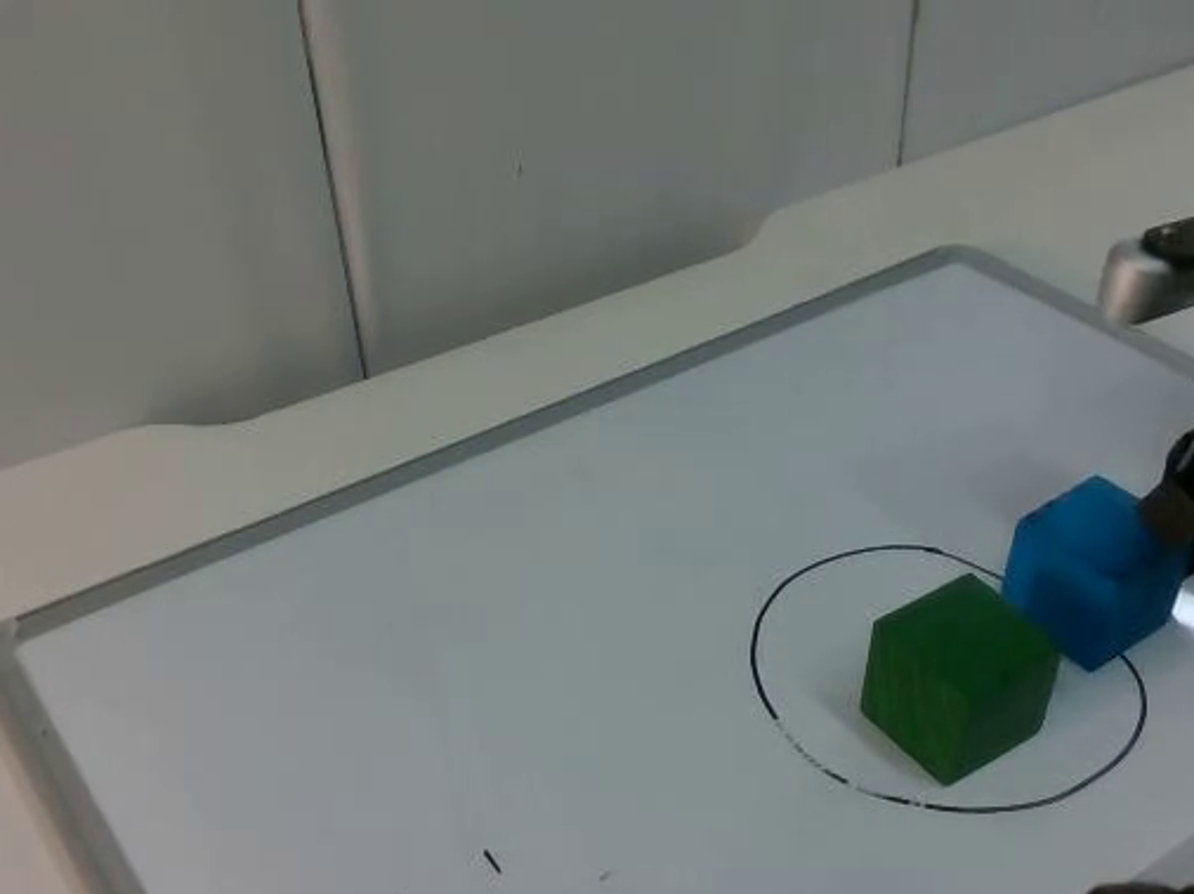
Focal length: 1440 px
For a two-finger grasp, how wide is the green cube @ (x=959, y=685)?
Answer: My estimate is 7.1 cm.
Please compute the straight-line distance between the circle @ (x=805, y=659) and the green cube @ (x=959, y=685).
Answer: Somewhere around 9.4 cm.
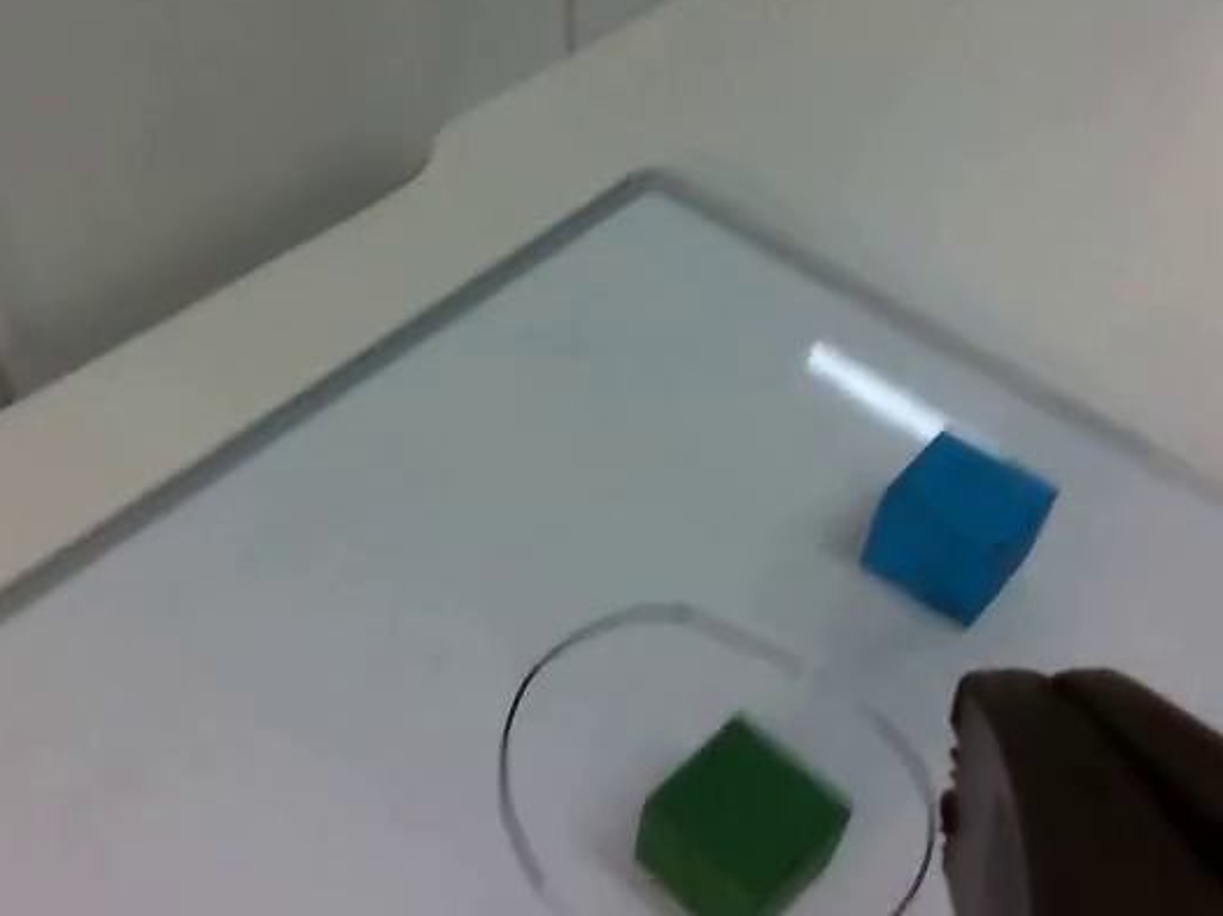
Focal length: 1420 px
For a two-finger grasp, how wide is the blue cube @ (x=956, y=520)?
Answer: My estimate is 5.8 cm.
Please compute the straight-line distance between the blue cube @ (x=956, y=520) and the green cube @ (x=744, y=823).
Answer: Somewhere around 15.1 cm.
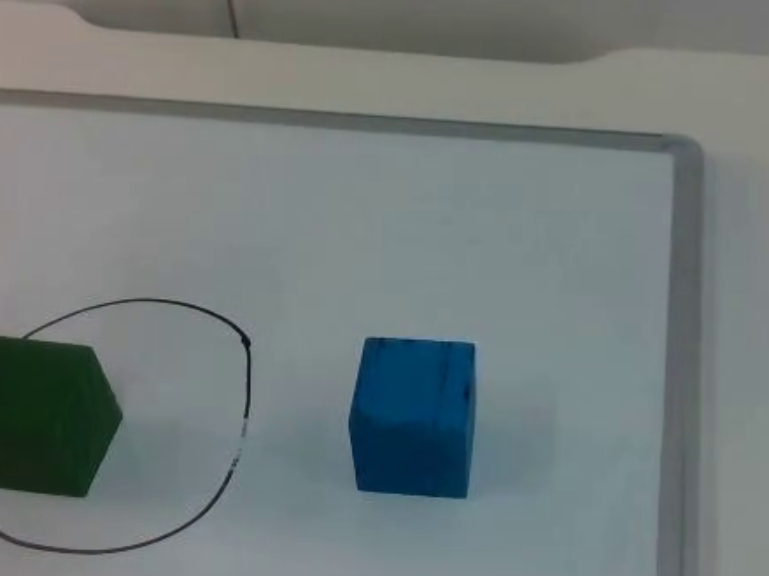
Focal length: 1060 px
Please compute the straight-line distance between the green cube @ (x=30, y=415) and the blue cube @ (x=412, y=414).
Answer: Somewhere around 15.6 cm.
